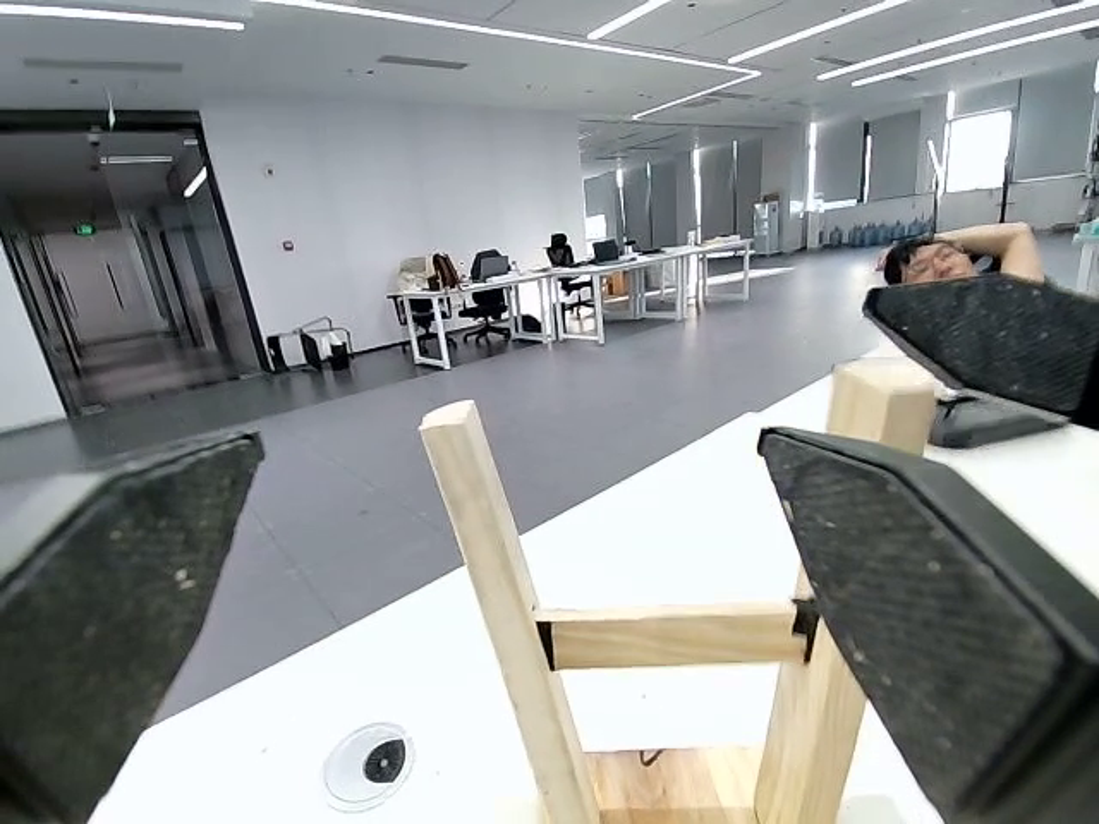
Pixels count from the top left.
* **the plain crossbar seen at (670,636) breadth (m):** 0.022
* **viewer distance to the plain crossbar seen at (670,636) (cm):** 19.5
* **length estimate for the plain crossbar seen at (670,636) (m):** 0.090
